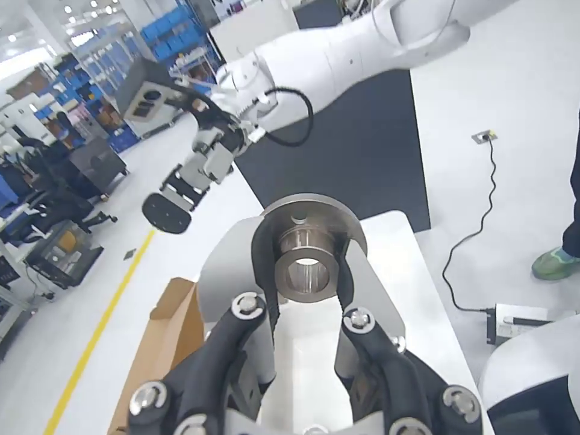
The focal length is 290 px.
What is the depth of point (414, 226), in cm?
146.7
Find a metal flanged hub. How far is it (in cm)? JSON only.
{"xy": [311, 228], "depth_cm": 12.4}
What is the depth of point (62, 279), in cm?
252.2
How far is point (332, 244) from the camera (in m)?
0.122
